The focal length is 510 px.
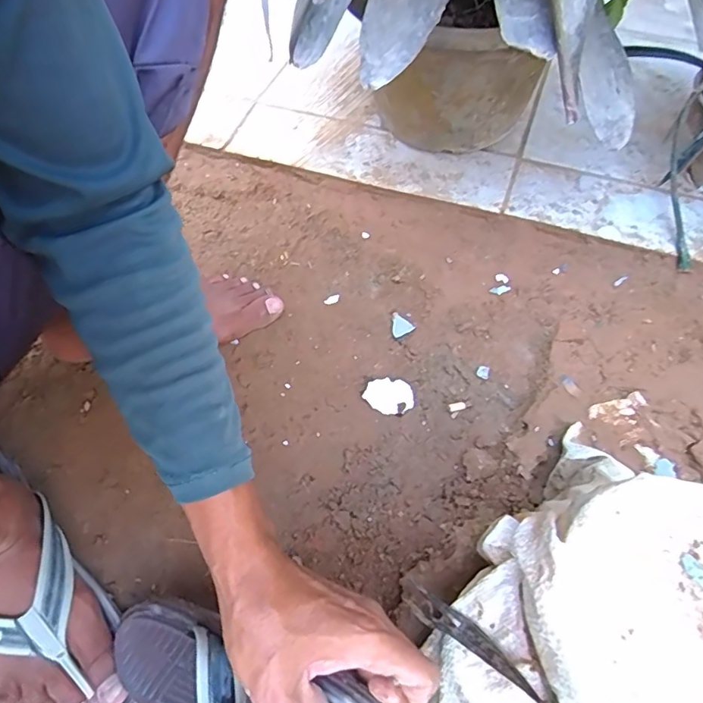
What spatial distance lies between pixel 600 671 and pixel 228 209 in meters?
0.63

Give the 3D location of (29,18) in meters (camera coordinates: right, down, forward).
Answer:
(-0.143, -0.148, 0.224)

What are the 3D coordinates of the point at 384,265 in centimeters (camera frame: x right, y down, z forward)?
(4.2, -10.9, 63.4)

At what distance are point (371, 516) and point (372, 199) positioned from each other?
406mm

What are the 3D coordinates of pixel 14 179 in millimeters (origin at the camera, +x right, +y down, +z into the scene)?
(-183, -94, 275)

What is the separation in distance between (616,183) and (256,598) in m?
0.64

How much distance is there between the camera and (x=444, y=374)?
57.2 centimetres

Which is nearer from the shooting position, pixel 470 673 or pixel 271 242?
pixel 470 673

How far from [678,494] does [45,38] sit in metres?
0.43

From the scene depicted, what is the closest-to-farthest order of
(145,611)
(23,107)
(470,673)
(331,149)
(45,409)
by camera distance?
(23,107) → (470,673) → (145,611) → (45,409) → (331,149)

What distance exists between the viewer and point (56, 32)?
237 millimetres

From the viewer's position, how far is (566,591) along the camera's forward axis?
0.28 metres

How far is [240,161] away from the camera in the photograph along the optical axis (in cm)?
70.6

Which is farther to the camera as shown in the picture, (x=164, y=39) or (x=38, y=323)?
(x=38, y=323)

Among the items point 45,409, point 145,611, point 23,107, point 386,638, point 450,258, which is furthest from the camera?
point 450,258

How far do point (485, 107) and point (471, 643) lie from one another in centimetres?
55.5

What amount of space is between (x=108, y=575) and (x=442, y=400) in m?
0.36

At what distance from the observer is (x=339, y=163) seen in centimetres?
68.7

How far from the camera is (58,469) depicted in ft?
1.62

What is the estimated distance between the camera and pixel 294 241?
64.8cm

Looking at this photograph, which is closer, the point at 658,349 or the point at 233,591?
the point at 233,591

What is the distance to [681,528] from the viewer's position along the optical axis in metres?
0.31

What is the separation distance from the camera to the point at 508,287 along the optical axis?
0.60 metres
